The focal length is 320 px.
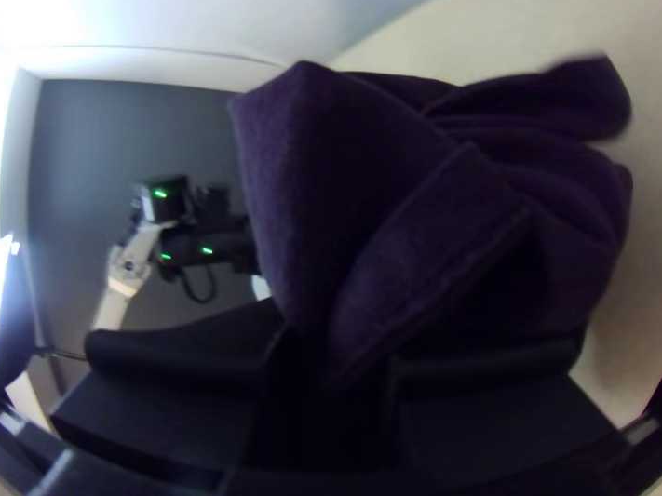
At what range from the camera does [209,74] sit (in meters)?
1.170

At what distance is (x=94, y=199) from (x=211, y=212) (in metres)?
1.312

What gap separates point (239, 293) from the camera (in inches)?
63.16

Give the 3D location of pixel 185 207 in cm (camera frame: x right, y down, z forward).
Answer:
(-18.3, -4.7, 37.2)

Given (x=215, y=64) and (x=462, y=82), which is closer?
(x=462, y=82)

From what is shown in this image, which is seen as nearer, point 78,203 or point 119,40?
point 119,40

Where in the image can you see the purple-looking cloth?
[444, 209]

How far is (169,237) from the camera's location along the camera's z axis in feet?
1.213

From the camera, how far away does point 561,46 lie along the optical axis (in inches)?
6.31

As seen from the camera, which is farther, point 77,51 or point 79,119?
point 79,119

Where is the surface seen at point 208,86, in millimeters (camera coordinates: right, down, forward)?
(-616, -785, 1352)

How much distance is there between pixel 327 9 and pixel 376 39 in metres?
0.260

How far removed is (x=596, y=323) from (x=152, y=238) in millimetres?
460

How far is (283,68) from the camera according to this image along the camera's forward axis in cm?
103.0

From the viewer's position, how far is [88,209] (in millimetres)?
1214

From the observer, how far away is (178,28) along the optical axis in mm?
680

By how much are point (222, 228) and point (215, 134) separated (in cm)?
128.0

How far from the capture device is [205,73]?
113.0cm
